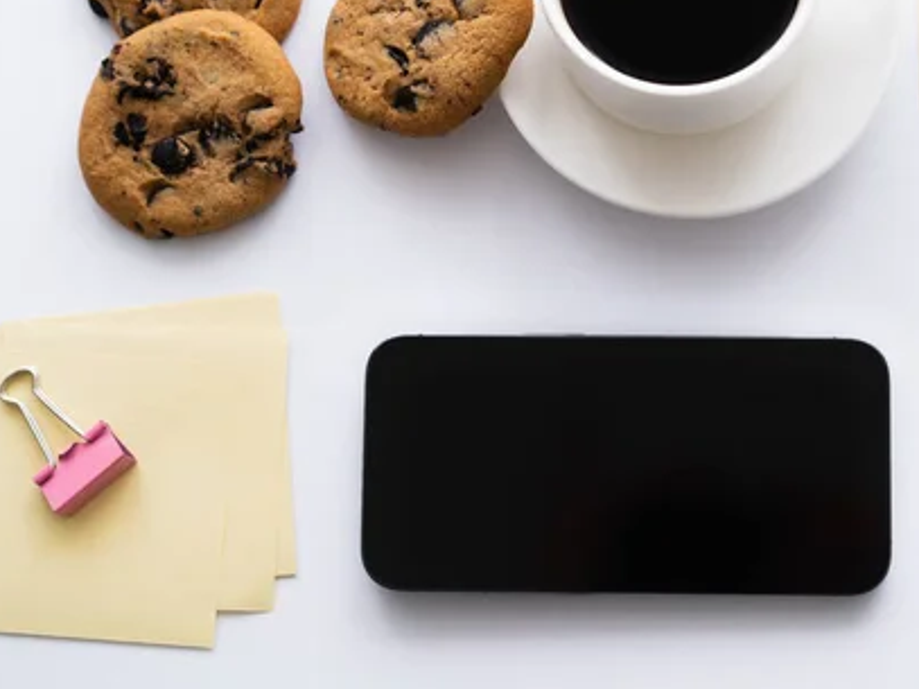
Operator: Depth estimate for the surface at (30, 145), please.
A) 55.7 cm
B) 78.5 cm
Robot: A) 55.7 cm
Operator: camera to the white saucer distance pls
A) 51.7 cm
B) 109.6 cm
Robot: A) 51.7 cm
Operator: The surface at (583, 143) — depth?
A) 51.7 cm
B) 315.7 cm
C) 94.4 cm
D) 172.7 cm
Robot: A) 51.7 cm
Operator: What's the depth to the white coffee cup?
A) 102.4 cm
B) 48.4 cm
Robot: B) 48.4 cm
